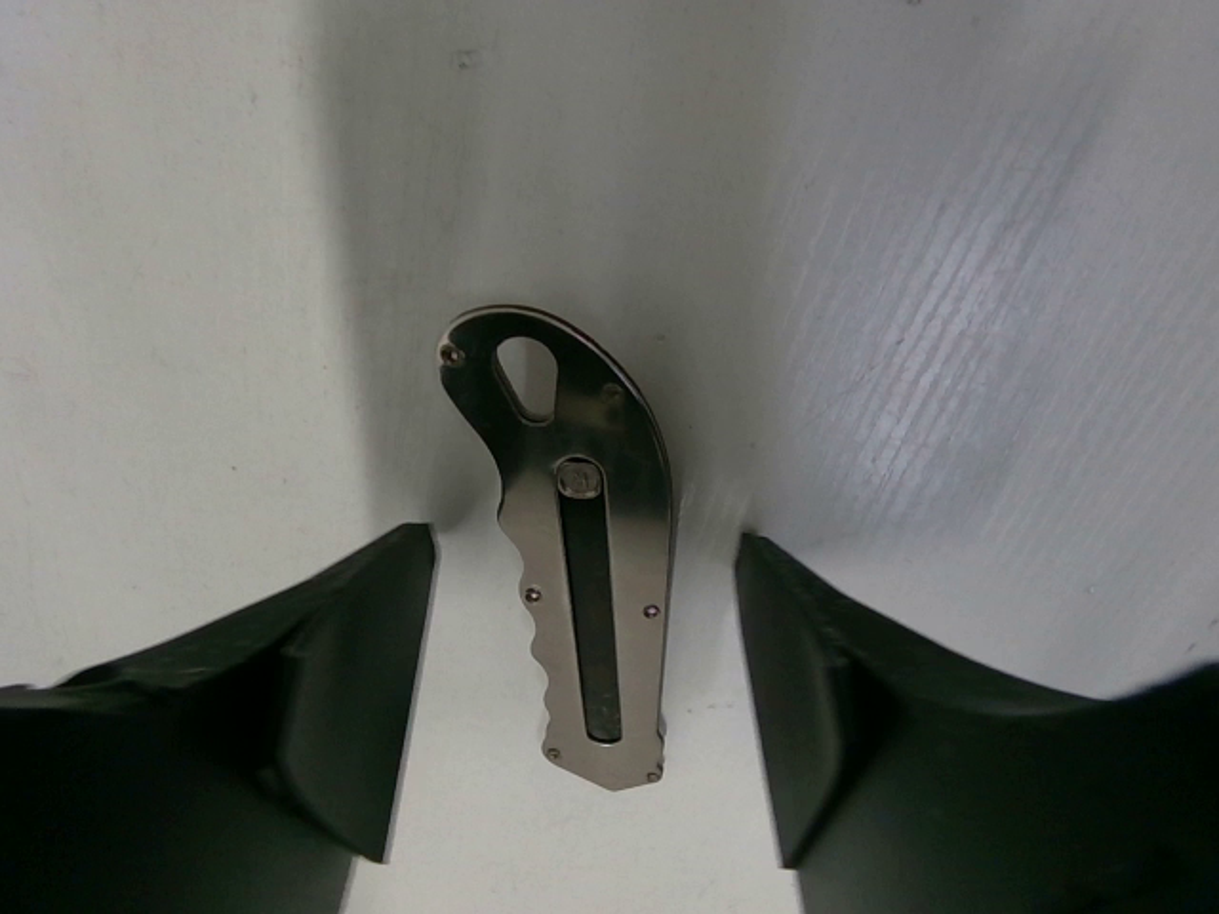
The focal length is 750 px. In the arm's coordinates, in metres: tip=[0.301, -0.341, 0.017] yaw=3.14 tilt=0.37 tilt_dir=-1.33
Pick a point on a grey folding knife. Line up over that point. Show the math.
Grey folding knife: at (581, 572)
Spot straight below the gripper: (579, 547)
Error right in the picture ≈ 0.001 m
Error up in the picture ≈ -0.005 m
Picture right, in the arm's axes = (cos(yaw), sin(yaw)) = (cos(3.14), sin(3.14)) = (-1.000, 0.002)
Picture up, in the arm's axes = (-sin(yaw), cos(yaw)) = (-0.002, -1.000)
Move = error right · picture right + error up · picture up = 0.001 · (-1.000, 0.002) + (-0.005) · (-0.002, -1.000) = (-0.001, 0.005) m
New position = tip + move = (0.301, -0.341) + (-0.001, 0.005) = (0.300, -0.336) m
Length of the move = √((-0.001)² + 0.005²) = 0.005 m
Lined up before the move (within 0.02 m)? 0.005 < 0.02, so yes
